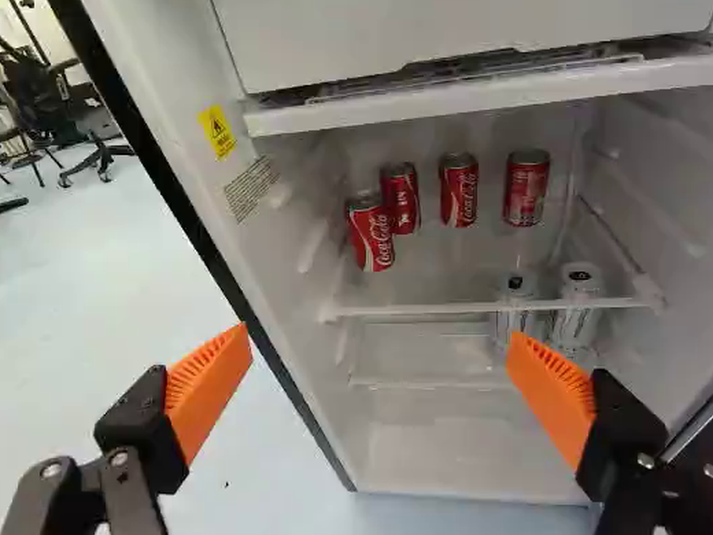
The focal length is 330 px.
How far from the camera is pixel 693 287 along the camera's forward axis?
0.284 meters

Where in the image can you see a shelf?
(438, 307)

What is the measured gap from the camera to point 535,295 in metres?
0.401

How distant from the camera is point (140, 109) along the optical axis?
8.02 inches

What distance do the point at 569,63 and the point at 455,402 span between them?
2.023 feet

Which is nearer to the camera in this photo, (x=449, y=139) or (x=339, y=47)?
(x=339, y=47)

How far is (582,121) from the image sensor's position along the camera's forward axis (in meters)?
0.457

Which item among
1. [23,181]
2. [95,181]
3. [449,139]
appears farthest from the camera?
[23,181]

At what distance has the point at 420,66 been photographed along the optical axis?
0.792 ft

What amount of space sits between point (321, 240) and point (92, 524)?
0.339 meters

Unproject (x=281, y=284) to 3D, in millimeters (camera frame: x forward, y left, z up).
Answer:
(337, 74, -18)

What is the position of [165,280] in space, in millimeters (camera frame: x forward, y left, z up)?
(1290, 716, -50)

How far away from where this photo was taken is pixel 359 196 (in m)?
0.430

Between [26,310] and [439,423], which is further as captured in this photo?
[26,310]

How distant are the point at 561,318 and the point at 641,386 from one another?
0.387 ft

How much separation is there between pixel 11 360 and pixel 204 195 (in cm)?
134.9

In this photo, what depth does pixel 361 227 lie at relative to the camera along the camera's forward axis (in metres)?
0.421

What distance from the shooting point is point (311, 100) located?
26.1 centimetres
